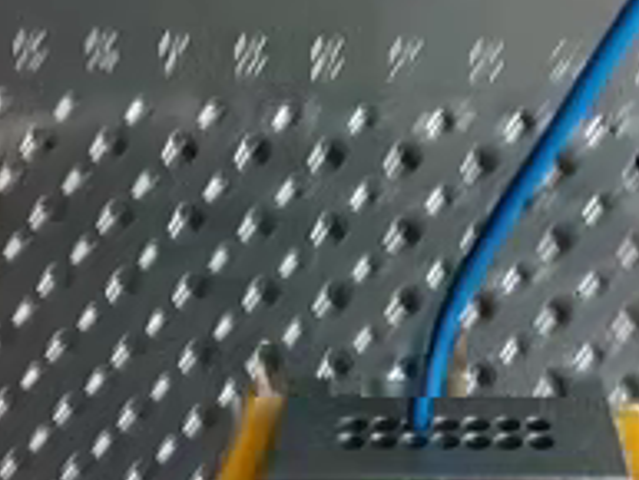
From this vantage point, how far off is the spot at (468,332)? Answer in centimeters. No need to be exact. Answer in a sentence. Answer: In this image, the depth of the spot at (468,332) is roughly 26 cm.
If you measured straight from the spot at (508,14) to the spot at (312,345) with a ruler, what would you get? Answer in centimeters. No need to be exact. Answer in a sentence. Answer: Measured in 3D, the distance from the spot at (508,14) to the spot at (312,345) is 10 cm.
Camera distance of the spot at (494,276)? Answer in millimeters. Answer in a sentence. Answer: The spot at (494,276) lies at roughly 255 mm from the camera.
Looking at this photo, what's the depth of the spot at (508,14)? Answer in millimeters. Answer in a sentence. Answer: Measured from the camera, the spot at (508,14) is 237 mm away.
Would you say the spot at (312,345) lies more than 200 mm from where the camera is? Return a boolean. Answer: true
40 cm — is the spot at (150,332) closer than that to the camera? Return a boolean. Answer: true
